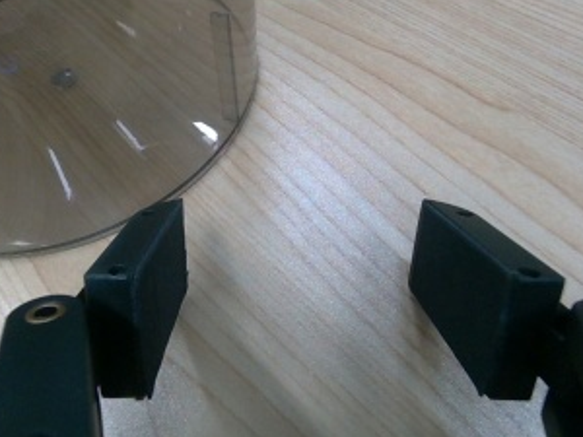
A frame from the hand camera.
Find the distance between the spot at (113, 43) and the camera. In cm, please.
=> 15.9 cm
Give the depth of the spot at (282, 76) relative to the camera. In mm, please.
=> 150 mm
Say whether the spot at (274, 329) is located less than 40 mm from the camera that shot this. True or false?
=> false
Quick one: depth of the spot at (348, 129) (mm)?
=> 137 mm
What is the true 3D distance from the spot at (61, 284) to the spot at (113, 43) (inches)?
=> 3.9 in
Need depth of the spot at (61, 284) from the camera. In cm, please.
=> 11.0 cm
